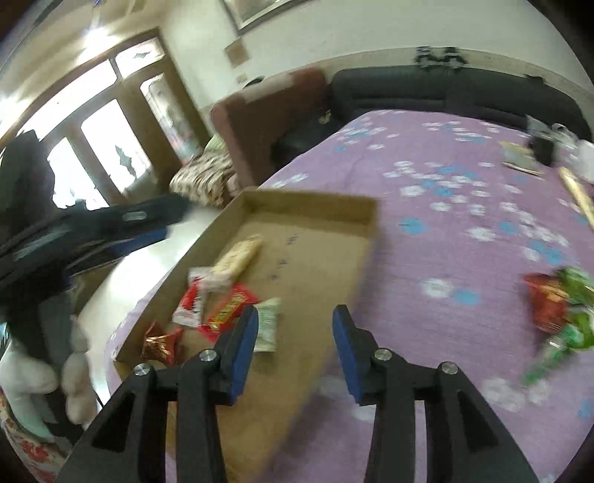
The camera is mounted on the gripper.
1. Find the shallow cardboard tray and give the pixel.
x=307, y=204
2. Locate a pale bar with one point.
x=237, y=260
